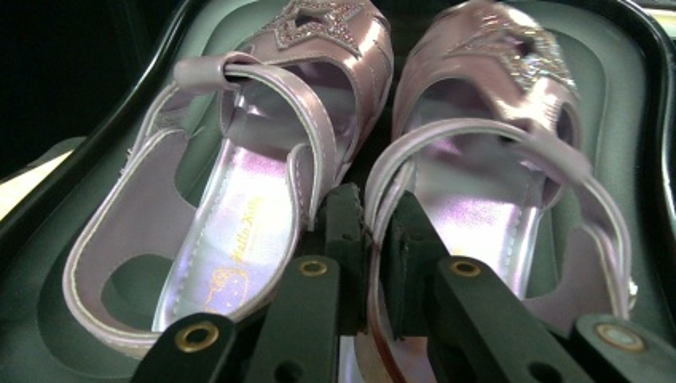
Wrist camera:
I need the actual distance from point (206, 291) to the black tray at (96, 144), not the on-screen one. My estimate is 11.1cm.
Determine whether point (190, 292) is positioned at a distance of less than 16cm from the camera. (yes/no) yes
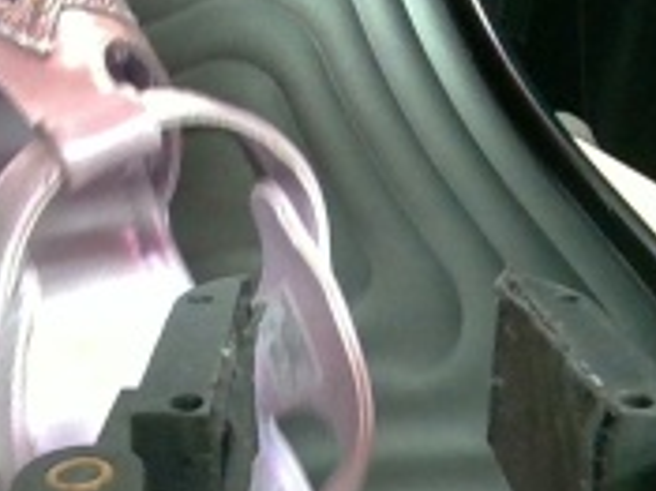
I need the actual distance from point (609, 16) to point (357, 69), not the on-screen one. My estimate is 119.2cm.
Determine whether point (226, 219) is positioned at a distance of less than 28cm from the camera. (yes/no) yes
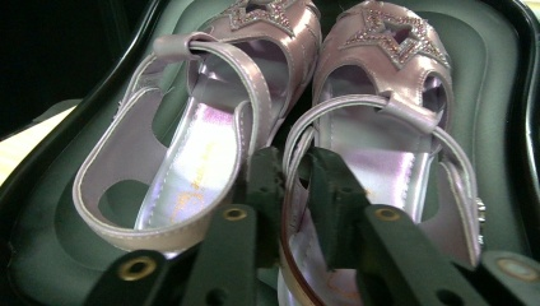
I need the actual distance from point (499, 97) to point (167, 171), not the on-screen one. My estimate is 19.4cm.
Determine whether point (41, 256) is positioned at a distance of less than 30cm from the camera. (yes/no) yes
